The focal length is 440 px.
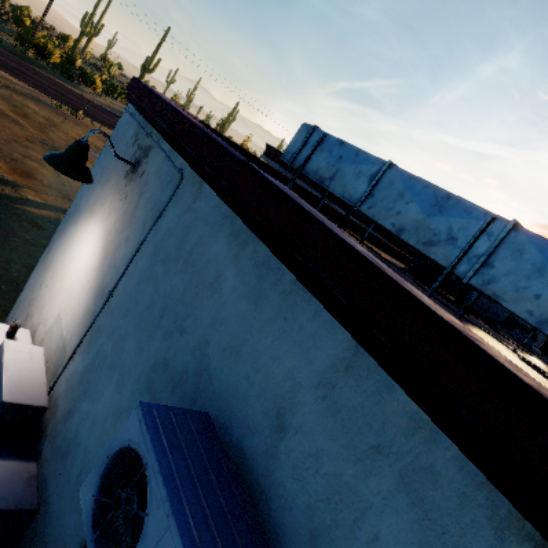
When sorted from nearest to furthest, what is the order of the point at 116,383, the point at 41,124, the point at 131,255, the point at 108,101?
the point at 116,383, the point at 131,255, the point at 41,124, the point at 108,101

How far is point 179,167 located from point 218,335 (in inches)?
61.4

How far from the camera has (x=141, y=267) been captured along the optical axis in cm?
320

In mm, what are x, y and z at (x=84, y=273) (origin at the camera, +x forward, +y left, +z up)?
(3977, 1766, 12)

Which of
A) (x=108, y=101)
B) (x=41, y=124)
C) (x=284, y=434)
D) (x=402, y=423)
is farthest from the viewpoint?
(x=108, y=101)

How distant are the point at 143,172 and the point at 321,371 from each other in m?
2.70

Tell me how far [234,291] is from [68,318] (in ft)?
7.54

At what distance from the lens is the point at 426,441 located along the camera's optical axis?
1446mm

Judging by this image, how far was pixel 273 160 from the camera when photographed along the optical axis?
2146cm

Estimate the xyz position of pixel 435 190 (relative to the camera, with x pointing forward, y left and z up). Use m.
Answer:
(2.87, -1.02, 0.54)

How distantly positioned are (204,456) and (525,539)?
112cm

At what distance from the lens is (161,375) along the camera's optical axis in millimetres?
2568

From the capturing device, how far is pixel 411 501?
142cm

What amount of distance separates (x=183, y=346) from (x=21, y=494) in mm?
1771

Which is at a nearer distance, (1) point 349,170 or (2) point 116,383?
(2) point 116,383

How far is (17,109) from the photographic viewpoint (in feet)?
58.9

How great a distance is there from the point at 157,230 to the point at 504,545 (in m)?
2.66

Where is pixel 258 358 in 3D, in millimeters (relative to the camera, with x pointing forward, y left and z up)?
(2064, 80, -385)

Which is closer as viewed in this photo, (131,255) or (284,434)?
(284,434)

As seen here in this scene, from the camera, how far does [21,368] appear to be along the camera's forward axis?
3.57 meters

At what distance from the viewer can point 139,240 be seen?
11.1 ft

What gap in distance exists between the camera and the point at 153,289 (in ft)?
9.72

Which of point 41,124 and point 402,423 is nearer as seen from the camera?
point 402,423
